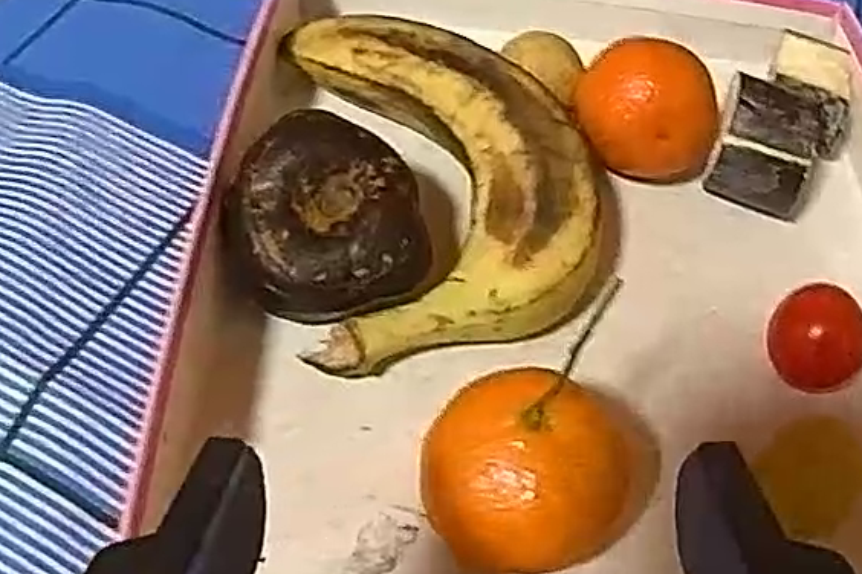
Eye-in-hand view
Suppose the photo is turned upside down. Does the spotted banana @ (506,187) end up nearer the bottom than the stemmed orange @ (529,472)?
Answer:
yes
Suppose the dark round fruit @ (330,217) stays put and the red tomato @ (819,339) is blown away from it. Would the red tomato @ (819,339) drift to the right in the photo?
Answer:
yes
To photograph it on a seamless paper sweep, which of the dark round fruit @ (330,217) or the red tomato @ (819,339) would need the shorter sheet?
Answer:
the red tomato
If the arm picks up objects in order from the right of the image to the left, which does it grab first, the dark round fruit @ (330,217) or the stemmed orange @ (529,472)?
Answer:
the stemmed orange
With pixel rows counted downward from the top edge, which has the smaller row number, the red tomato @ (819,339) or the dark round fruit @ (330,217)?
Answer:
the dark round fruit
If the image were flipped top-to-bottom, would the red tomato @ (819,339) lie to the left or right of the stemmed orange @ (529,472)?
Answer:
right
